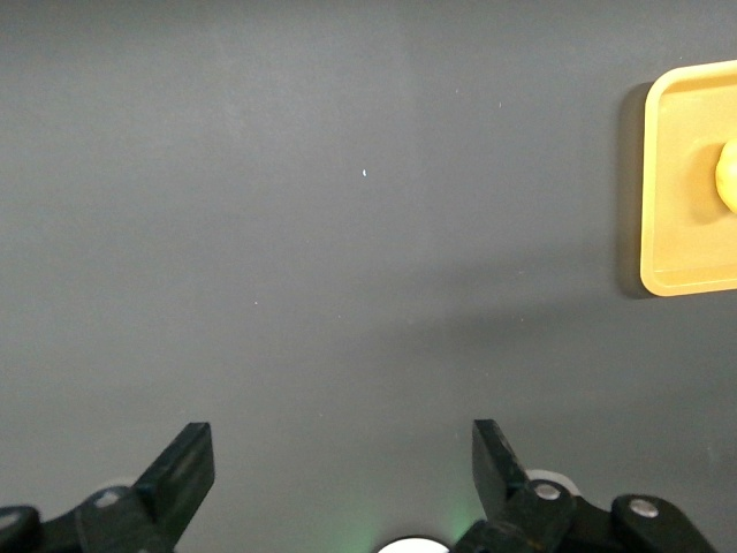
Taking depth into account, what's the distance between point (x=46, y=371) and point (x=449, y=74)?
66.4 centimetres
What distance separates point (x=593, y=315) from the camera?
58.9 centimetres
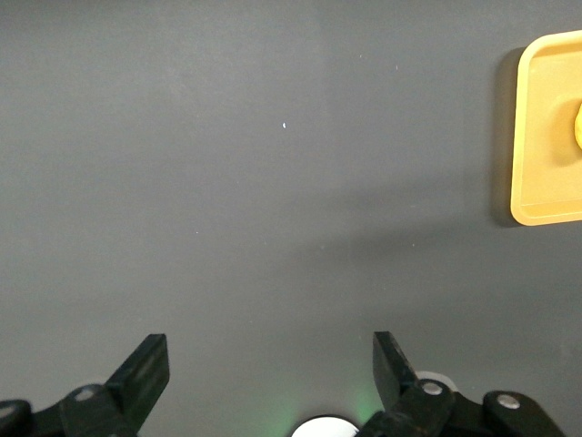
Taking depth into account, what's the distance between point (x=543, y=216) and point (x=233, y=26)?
53.9 centimetres
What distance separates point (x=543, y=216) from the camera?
53.8 centimetres
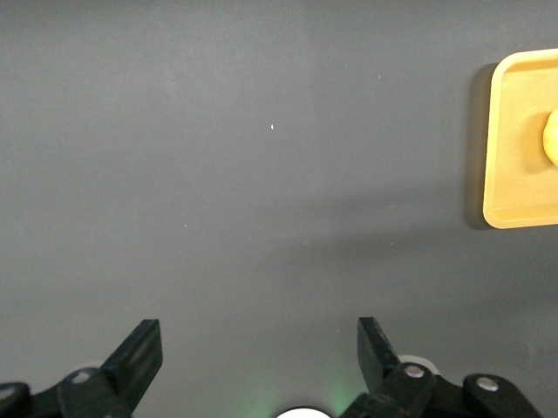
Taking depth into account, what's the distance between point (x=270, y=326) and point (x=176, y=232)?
24.2 centimetres
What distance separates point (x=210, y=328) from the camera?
62.4 centimetres
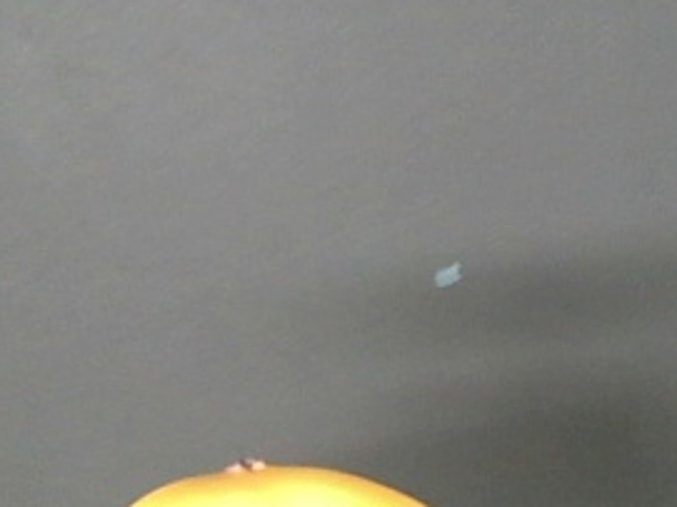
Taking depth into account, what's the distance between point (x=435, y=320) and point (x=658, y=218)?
9.0 centimetres
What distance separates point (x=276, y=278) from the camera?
36.4 centimetres
